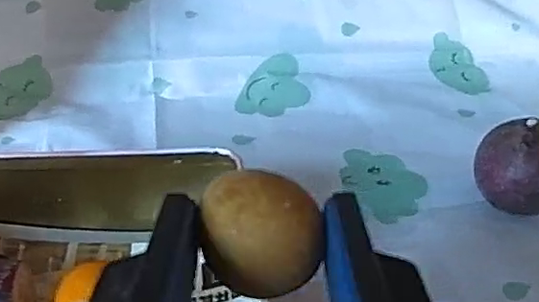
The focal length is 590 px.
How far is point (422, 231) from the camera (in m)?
0.26
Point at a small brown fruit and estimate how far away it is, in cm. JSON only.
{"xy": [262, 233], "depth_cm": 10.9}
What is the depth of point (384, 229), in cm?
26.7
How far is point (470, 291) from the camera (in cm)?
22.5
